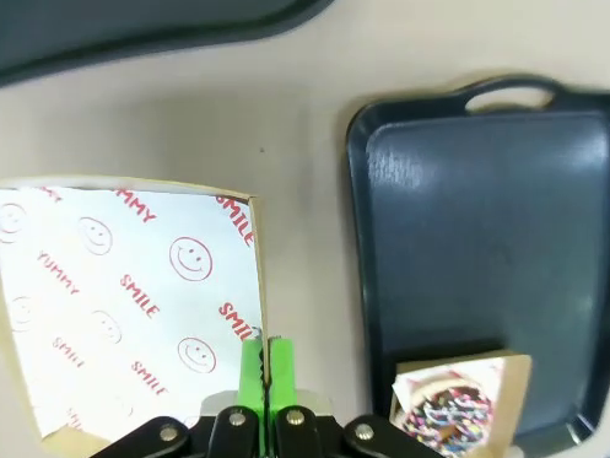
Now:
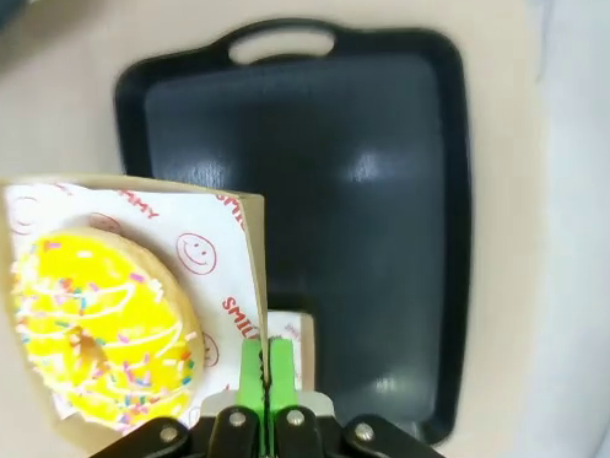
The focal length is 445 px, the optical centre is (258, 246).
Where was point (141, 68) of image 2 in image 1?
[379, 107]
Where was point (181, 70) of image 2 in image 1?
[416, 114]
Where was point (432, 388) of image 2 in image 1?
[581, 395]
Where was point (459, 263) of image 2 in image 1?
out of view
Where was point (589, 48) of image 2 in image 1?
out of view
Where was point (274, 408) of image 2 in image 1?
on the gripper
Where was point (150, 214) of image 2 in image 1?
moved
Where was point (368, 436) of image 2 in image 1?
on the gripper
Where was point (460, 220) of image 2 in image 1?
out of view
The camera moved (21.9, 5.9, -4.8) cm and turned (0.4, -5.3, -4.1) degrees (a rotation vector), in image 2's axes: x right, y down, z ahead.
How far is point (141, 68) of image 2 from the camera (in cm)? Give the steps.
Match in image 1: (379, 107)
Lens distortion: too large to triangulate
Depth ≈ 34.0 cm
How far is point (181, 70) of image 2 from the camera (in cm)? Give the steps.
Match in image 1: (416, 114)
Lens distortion: too large to triangulate
Depth ≈ 34.8 cm
